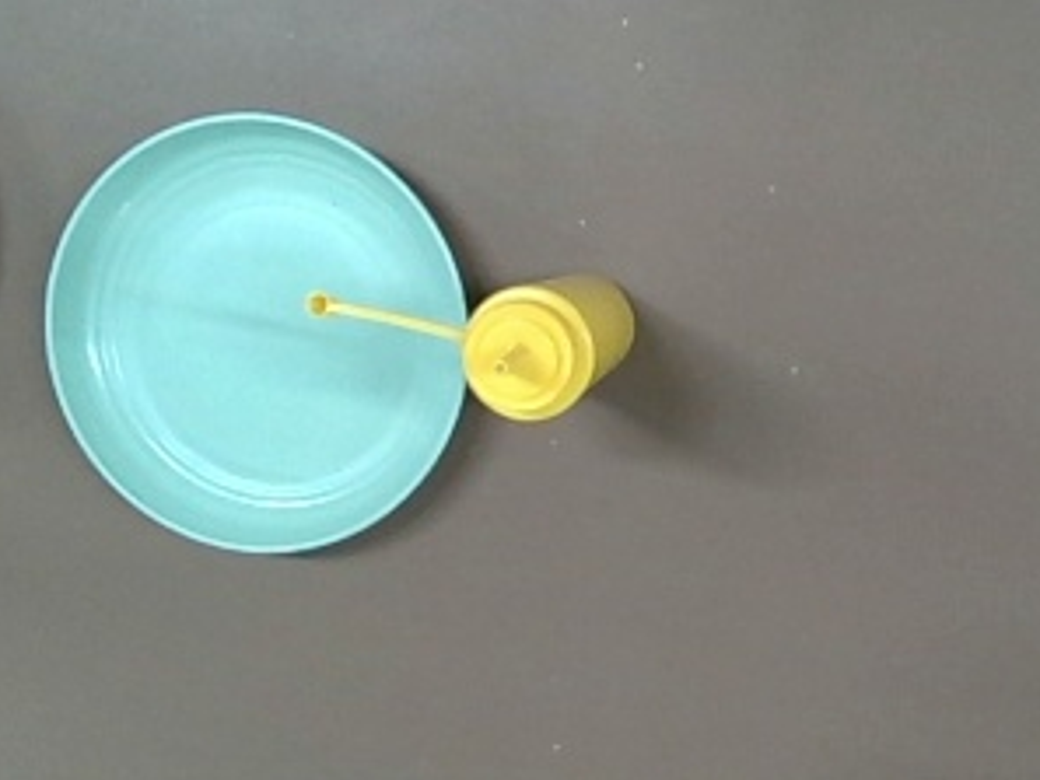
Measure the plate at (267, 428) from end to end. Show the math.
Real span ≈ 19.9 cm
Opposite edges: (255, 113), (255, 550)
Apparent span = 550 − 113 = 437 px
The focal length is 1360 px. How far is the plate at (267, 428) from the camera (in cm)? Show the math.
Depth = focal length × real span ÷ apparent span = 1360 × 19.9 ÷ 437 = 61.9 cm
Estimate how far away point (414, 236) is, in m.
0.60
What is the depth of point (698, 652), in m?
0.64
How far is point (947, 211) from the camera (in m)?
0.59
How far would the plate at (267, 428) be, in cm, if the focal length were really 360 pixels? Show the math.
Depth = focal length × real span ÷ apparent span = 360 × 19.9 ÷ 437 = 16.4 cm
